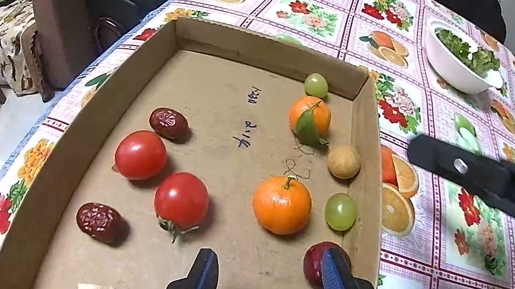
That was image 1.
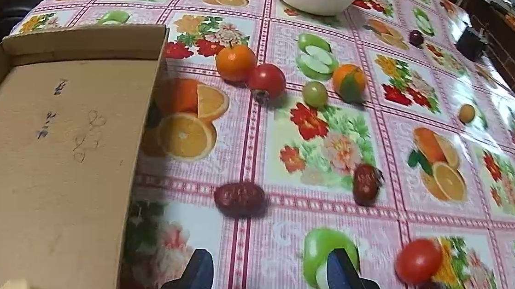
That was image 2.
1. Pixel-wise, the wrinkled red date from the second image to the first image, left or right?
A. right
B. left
B
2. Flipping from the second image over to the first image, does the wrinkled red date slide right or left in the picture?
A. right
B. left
B
